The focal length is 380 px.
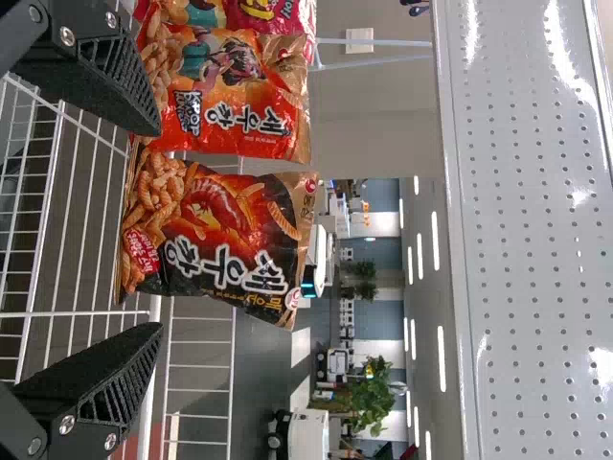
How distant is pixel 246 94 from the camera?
0.426 metres

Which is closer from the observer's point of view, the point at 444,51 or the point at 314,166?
the point at 444,51

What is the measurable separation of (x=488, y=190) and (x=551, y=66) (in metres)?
0.176

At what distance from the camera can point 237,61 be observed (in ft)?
1.346

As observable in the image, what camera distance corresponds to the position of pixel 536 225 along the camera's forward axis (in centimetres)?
40.4

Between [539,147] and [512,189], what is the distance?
0.060m

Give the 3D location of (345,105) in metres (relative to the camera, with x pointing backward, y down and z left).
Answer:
(-1.608, -0.521, -0.147)

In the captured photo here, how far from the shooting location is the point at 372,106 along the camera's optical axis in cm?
158.6

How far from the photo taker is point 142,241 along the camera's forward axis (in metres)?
0.385

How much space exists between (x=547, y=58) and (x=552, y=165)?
0.440ft

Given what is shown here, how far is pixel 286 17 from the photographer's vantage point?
0.451 meters

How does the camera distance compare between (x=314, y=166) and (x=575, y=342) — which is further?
(x=314, y=166)

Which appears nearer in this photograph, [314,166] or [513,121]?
[513,121]

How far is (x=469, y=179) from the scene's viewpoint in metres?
0.425

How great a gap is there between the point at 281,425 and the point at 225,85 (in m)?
4.487

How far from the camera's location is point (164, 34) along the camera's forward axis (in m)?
0.416

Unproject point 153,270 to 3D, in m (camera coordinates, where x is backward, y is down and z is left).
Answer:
(-0.392, 0.045, 0.164)

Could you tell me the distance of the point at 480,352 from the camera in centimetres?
38.5

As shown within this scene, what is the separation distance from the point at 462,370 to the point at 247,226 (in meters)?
0.263

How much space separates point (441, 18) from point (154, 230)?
16.82 inches

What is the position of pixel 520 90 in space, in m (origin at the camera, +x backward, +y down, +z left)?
(-0.440, -0.162, -0.246)
